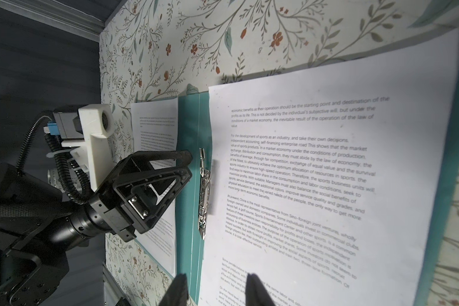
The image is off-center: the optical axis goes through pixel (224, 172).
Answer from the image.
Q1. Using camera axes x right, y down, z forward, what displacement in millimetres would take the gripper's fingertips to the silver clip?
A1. (-16, -49, 178)

